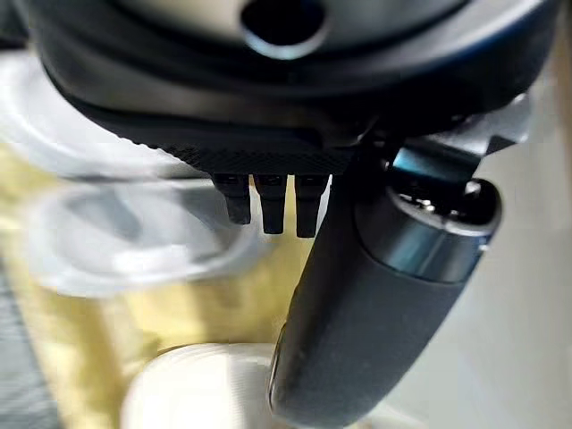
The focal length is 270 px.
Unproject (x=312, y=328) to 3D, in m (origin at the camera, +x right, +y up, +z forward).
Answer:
(0.004, -0.030, 0.080)

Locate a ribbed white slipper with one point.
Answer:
(196, 390)

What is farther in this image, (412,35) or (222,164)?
(222,164)

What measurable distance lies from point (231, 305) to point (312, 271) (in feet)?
0.799

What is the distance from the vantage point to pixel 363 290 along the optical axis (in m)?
0.064

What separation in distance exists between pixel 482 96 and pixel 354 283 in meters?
0.045

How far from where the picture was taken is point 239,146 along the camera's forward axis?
67 mm

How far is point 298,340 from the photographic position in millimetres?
85

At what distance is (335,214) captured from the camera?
6.8 centimetres

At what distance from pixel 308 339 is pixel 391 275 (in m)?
0.036

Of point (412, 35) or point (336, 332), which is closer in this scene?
point (412, 35)

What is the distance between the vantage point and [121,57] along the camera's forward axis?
4.6cm

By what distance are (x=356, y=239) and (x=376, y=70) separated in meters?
0.033

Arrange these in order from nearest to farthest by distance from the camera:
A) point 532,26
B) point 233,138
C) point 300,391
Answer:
point 532,26 < point 233,138 < point 300,391

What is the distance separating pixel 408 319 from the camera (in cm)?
6.6

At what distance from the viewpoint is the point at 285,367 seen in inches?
3.63

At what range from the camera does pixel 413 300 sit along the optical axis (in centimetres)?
6.2

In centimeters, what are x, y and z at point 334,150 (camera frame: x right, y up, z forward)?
(0.8, 1.8, 6.6)
